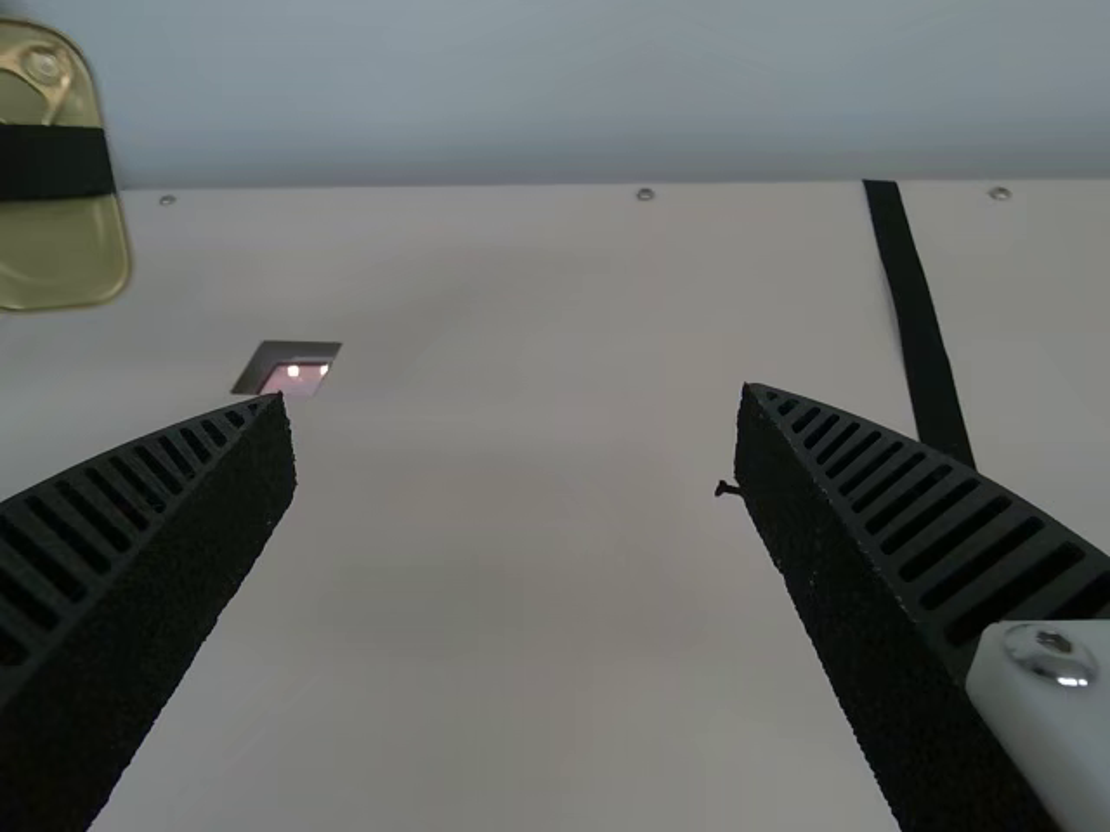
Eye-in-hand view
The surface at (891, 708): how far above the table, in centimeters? 22.3 cm
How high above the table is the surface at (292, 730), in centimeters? 0.0 cm
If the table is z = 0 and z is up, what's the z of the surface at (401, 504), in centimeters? 0.0 cm
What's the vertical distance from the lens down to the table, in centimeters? 30.5 cm
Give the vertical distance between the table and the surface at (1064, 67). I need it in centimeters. 5.8 cm
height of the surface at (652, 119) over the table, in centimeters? 2.9 cm
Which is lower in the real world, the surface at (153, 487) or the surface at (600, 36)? the surface at (600, 36)
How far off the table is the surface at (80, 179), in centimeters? 19.4 cm
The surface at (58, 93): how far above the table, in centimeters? 21.7 cm
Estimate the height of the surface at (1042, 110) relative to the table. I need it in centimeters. 2.8 cm
